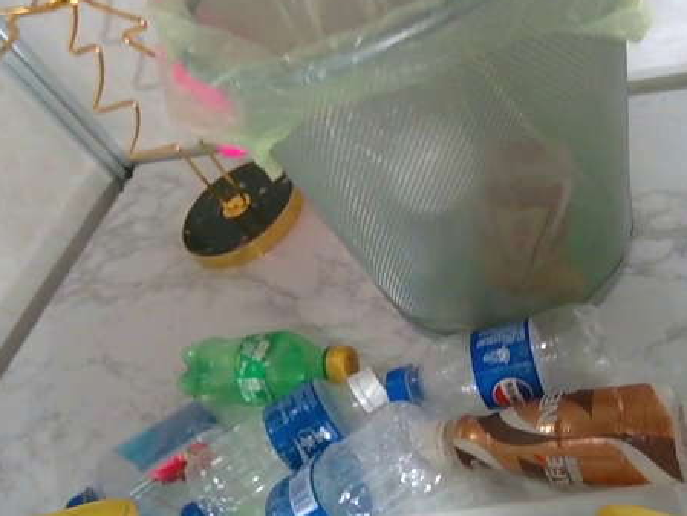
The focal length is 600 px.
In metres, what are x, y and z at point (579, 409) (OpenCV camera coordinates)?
(0.138, 0.089, 0.343)

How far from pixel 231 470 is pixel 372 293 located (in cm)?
20.3

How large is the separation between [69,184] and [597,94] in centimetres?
80.6

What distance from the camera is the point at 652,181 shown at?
0.498 m

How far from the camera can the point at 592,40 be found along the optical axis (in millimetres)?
296

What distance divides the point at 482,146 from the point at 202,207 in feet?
1.614

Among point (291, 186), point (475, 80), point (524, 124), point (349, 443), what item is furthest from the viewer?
point (291, 186)

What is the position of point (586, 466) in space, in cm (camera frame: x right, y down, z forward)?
(14.0, 12.0, 33.4)

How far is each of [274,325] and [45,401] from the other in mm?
297

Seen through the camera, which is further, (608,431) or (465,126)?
(608,431)

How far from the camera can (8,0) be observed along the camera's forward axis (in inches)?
30.36

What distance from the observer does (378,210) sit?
0.357 metres

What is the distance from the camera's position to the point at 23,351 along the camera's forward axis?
754mm

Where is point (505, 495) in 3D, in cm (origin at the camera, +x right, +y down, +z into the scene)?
(10.1, 14.7, 36.0)

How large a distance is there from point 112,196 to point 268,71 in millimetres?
753

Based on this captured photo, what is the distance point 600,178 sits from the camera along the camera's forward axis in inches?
14.41

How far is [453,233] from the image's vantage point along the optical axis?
36.1 cm

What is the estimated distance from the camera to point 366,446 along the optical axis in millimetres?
375

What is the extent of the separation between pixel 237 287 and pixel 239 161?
225 millimetres

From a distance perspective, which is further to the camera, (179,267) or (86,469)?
(179,267)

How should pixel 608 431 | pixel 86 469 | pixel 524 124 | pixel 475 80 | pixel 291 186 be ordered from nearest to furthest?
pixel 475 80 → pixel 524 124 → pixel 608 431 → pixel 86 469 → pixel 291 186

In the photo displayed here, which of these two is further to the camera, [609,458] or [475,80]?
[609,458]

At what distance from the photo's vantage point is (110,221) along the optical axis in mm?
860
